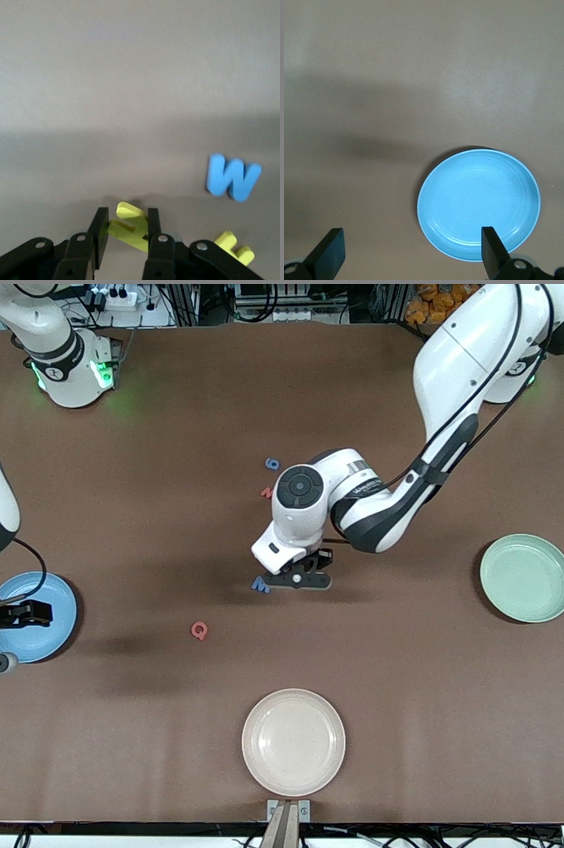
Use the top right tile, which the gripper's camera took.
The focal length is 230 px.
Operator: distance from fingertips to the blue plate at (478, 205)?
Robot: It's 0.253 m.
